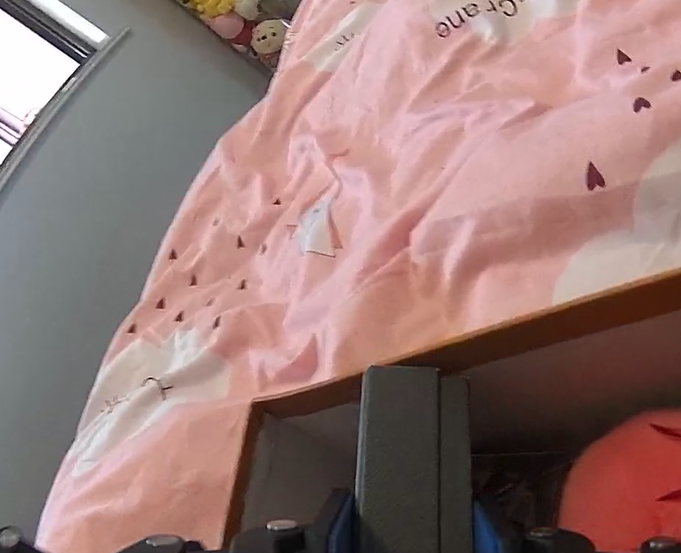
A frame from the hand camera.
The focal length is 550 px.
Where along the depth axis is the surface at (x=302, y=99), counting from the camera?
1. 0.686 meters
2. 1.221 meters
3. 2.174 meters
1.
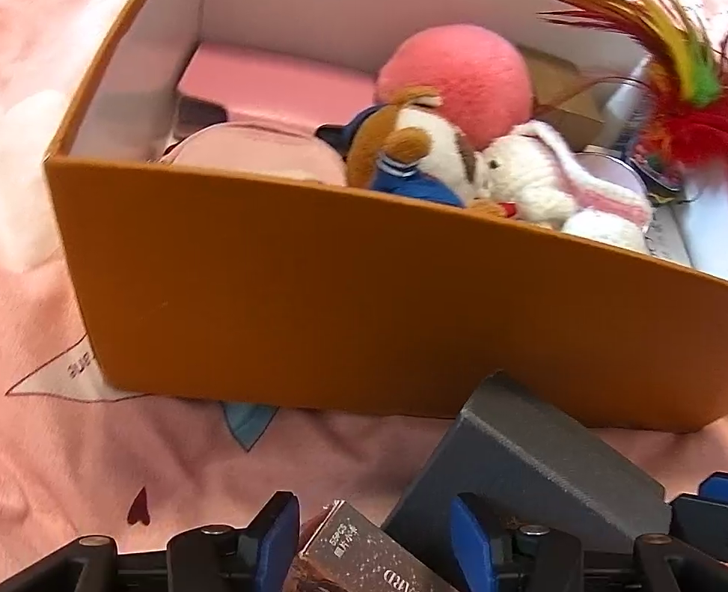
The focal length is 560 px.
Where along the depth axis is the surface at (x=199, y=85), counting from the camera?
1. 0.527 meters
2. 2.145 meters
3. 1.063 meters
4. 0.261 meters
4.
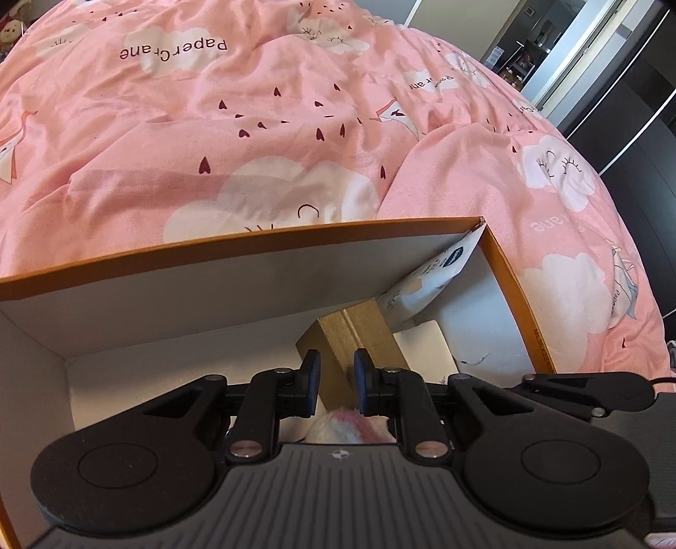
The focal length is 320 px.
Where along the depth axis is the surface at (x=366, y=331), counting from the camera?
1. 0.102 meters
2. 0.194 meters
2.
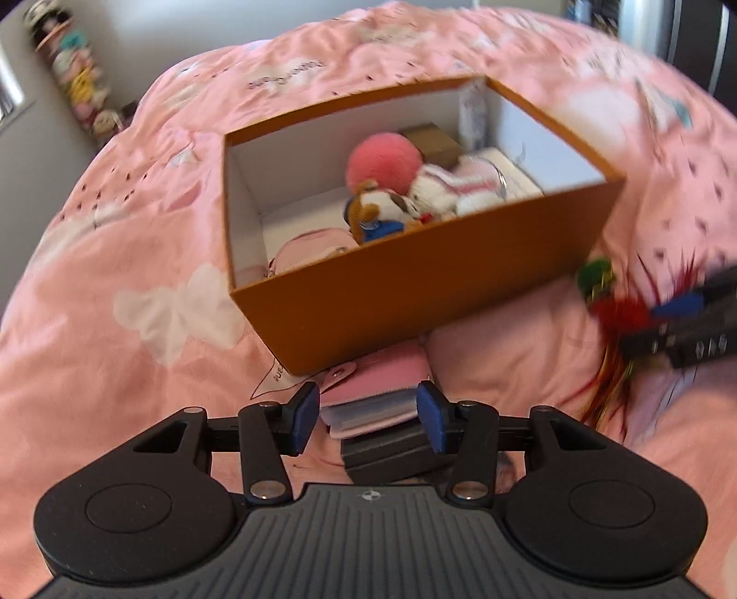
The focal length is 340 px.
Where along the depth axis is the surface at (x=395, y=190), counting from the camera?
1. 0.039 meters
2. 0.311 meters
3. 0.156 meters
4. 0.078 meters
2.
